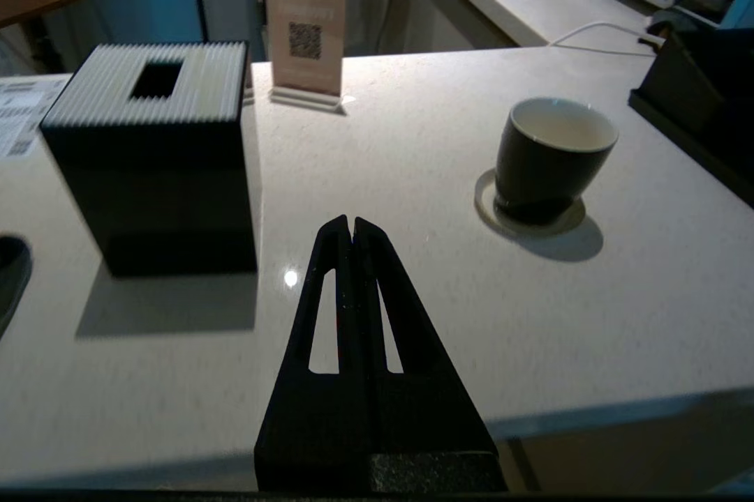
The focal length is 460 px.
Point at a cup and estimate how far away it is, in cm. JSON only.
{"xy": [552, 167], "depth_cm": 38.7}
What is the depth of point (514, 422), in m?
0.310
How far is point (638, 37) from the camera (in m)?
0.744
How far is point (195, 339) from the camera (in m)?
0.349
